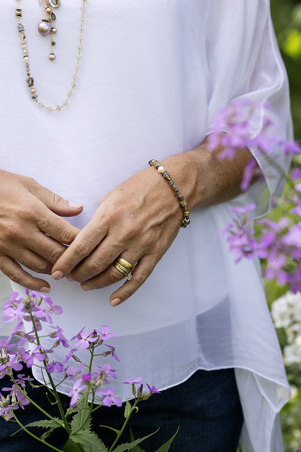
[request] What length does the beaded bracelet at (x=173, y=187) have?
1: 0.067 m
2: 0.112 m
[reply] 1
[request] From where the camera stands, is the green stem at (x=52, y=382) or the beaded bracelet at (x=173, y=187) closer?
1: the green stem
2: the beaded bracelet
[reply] 1
